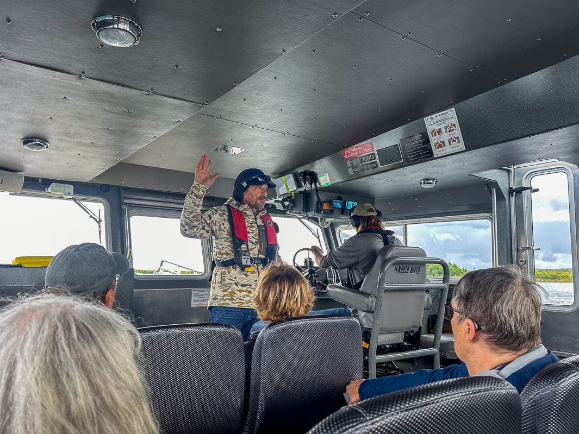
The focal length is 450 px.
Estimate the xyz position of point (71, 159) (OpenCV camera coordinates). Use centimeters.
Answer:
(-213, -56, 441)

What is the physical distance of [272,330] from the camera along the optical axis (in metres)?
1.57

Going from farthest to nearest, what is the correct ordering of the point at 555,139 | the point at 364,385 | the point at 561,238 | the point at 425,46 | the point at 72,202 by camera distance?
the point at 72,202
the point at 561,238
the point at 555,139
the point at 425,46
the point at 364,385

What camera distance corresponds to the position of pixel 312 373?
65.6 inches

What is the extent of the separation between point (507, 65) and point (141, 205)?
14.4 feet

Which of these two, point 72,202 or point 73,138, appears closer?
point 73,138

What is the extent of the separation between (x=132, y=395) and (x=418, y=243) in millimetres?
5550

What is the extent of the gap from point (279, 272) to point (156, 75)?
4.40ft

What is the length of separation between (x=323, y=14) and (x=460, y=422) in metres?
1.75

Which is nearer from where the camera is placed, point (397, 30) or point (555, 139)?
point (397, 30)

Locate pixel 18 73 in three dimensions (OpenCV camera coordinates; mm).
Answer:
(-1552, -821, 2582)

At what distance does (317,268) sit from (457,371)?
3.54 metres

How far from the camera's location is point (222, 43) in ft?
7.38

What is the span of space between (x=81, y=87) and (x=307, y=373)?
7.30ft

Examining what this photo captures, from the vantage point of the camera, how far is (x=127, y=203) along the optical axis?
562cm

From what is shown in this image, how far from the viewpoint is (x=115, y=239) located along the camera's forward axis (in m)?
5.47

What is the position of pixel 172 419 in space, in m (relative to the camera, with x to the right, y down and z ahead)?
(-0.35, 0.60, 1.33)

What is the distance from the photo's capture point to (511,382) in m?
1.34

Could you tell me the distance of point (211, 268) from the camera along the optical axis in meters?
6.13

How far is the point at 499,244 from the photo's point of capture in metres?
4.83

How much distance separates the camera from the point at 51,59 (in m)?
2.41

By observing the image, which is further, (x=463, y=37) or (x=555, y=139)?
(x=555, y=139)

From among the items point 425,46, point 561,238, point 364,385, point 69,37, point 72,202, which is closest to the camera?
point 364,385
